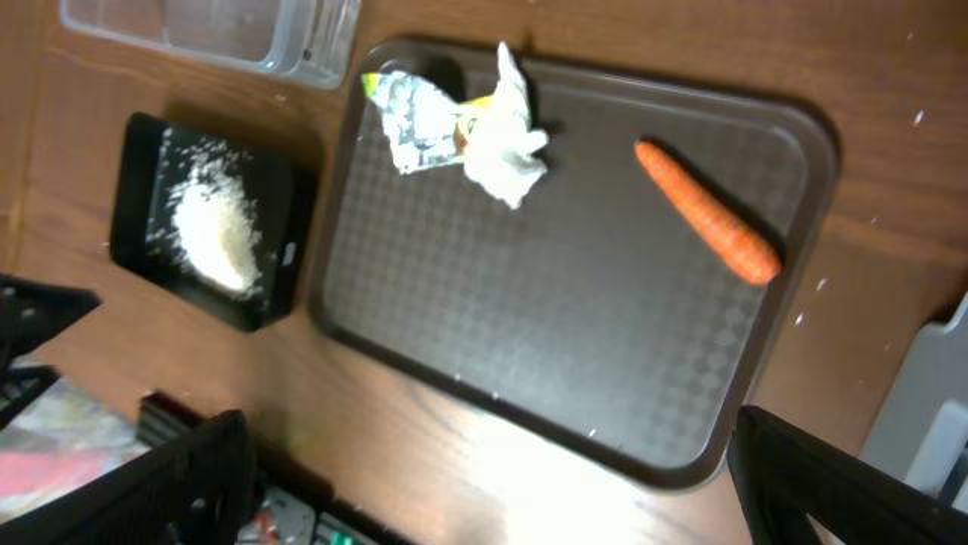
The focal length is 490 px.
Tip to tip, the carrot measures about 14 centimetres.
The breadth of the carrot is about 3 centimetres.
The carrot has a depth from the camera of 35 centimetres.
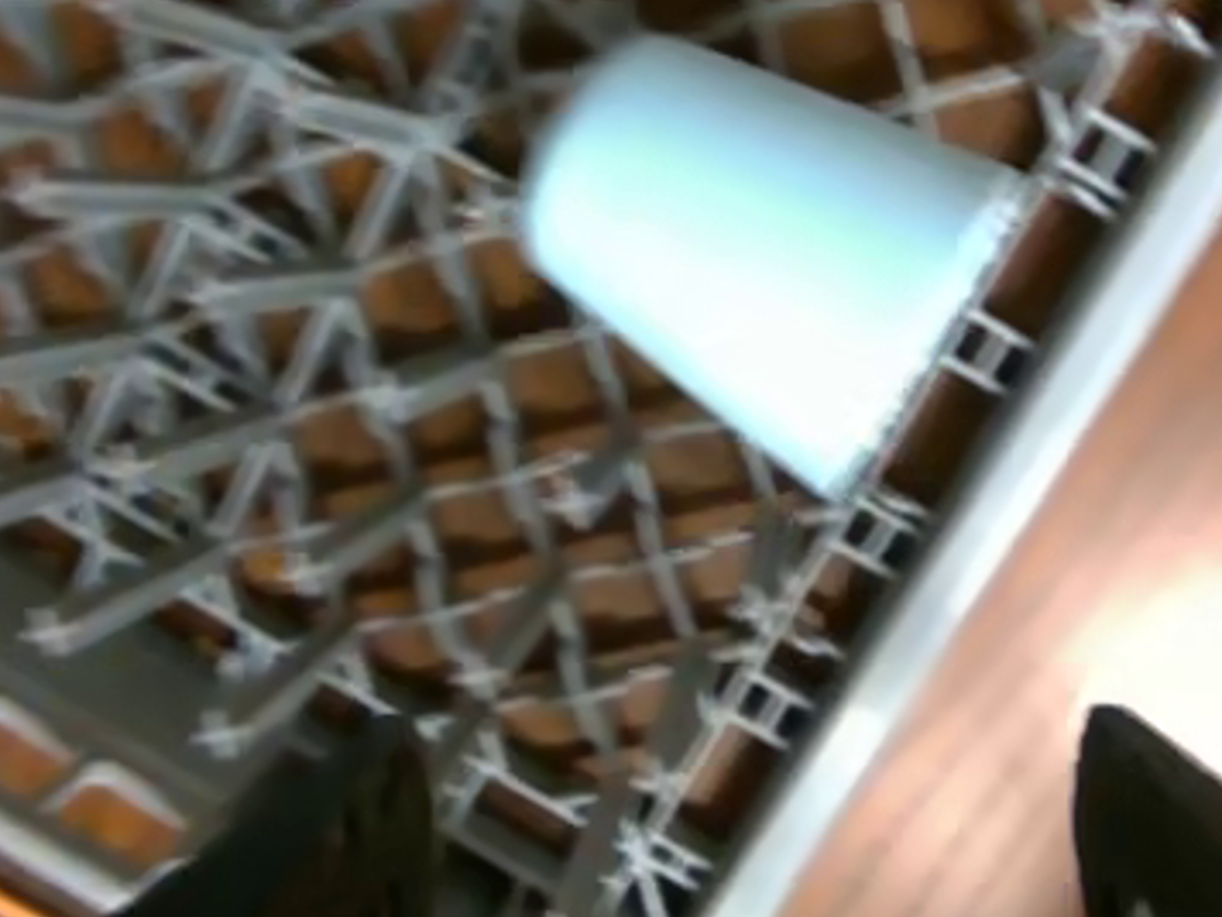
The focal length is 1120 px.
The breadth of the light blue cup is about 9 centimetres.
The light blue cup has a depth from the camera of 21 centimetres.
